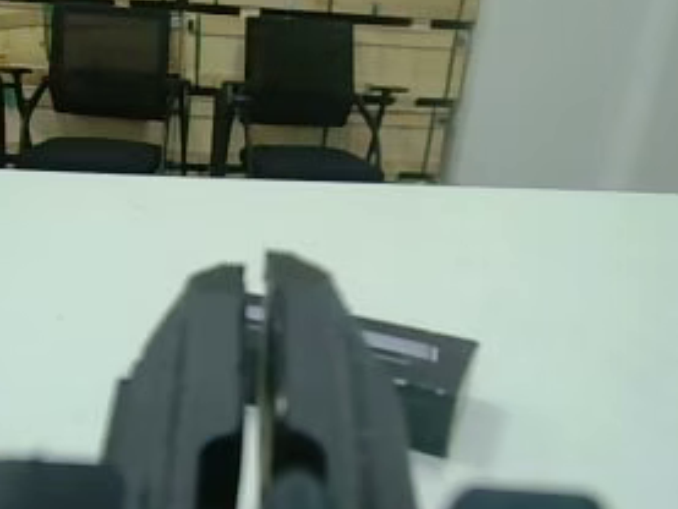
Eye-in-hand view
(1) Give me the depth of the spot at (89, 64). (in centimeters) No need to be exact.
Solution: About 260 centimeters from the camera.
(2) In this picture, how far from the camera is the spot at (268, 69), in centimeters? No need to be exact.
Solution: The depth is 262 centimeters.
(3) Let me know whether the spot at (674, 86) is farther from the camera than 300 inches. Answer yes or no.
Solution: no
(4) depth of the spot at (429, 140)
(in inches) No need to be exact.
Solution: The spot at (429, 140) sits about 119 inches away.
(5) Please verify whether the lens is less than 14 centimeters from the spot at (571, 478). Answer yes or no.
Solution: no
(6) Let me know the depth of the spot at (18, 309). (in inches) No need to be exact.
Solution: About 14 inches.
